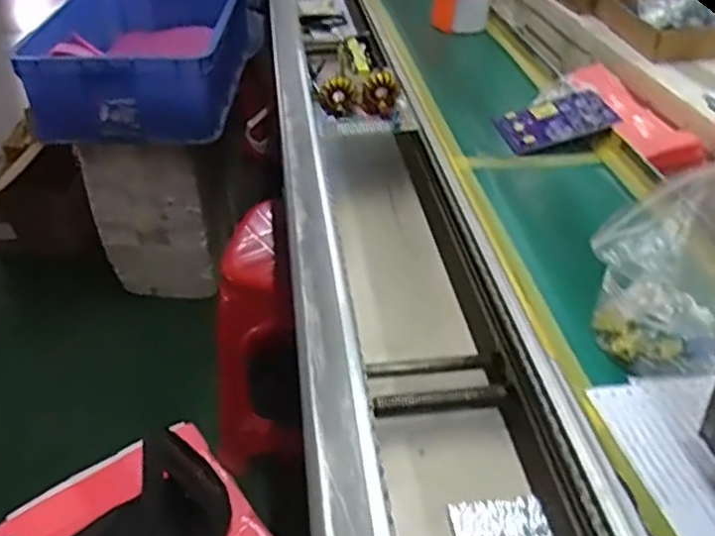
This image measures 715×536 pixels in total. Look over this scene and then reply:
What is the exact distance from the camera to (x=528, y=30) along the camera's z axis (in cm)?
123.6

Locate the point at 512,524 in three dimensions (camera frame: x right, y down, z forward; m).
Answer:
(0.119, 0.199, 0.544)

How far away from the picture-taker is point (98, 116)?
1.362m

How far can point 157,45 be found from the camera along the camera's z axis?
66.74 inches

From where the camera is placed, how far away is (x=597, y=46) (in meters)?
1.010

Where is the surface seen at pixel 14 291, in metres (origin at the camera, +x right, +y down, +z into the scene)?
(-0.954, 0.067, 1.849)

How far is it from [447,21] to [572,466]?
86.9cm

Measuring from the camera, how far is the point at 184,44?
171.9 centimetres

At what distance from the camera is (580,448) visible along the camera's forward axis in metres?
0.479

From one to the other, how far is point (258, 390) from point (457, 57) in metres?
0.677

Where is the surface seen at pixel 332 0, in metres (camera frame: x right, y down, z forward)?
(-0.059, -0.624, 1.598)

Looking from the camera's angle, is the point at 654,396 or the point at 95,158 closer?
the point at 654,396

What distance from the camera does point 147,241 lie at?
65.18 inches

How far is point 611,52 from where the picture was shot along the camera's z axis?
0.986 m

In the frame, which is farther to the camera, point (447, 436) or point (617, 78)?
point (617, 78)

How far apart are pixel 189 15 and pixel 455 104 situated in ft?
3.167

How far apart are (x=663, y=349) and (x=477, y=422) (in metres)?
0.180

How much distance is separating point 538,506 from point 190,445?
412 millimetres

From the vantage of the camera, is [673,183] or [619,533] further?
[673,183]

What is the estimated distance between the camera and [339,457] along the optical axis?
468mm

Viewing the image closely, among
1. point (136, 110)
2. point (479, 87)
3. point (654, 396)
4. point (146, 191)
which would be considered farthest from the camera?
point (146, 191)

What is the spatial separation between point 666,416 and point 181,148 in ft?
3.929

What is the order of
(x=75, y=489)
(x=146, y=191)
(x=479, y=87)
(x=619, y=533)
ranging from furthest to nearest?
(x=146, y=191) > (x=479, y=87) > (x=75, y=489) > (x=619, y=533)
